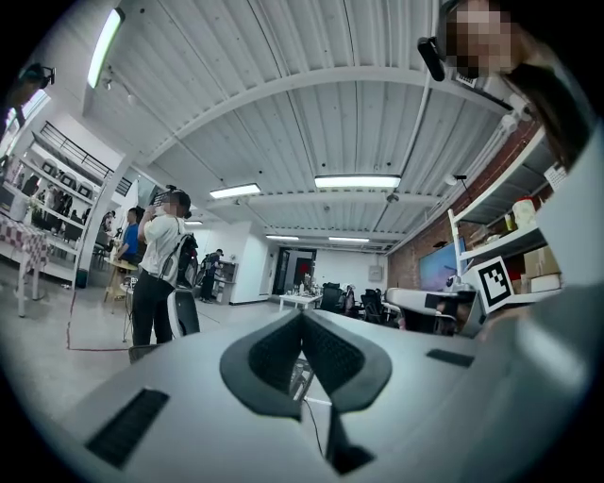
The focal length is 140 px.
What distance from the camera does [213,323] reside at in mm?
2152

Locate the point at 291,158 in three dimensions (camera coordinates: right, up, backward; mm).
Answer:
(-141, 1300, -2061)

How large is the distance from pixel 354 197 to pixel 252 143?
1999 millimetres

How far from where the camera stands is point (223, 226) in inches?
183.83

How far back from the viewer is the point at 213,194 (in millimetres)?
2560

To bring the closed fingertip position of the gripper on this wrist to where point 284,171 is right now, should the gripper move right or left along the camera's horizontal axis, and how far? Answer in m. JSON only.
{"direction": "left", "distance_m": 0.283}

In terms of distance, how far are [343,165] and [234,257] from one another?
3.852 meters

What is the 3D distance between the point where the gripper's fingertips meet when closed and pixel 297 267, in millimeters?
5084

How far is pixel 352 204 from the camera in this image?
302.0 centimetres

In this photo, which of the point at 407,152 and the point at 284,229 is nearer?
the point at 407,152

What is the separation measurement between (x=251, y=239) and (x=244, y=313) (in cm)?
231.0

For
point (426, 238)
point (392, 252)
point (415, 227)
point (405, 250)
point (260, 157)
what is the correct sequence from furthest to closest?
1. point (392, 252)
2. point (405, 250)
3. point (415, 227)
4. point (426, 238)
5. point (260, 157)

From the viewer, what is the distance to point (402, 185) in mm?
2152

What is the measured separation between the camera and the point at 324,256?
5.099 m

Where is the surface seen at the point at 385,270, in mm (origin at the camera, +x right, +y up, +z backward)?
(3001, -1060, -4516)

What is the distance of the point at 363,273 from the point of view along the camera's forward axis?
15.226 ft

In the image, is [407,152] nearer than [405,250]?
Yes

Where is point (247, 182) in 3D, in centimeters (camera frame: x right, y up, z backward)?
(-109.8, 121.4, -277.2)

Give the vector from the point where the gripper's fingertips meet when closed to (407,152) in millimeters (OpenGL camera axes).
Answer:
(1392, 1205, -1316)

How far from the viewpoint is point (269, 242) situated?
5.351 m

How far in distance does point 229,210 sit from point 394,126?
4342mm

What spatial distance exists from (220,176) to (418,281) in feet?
16.774

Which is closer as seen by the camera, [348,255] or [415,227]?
[415,227]

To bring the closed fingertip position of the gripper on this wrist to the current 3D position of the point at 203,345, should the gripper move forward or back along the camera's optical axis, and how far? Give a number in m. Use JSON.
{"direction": "back", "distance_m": 0.050}

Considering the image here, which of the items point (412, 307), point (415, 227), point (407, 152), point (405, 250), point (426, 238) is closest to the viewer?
point (412, 307)

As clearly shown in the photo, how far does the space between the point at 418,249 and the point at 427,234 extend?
1.595ft

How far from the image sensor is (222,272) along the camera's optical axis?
403.6cm
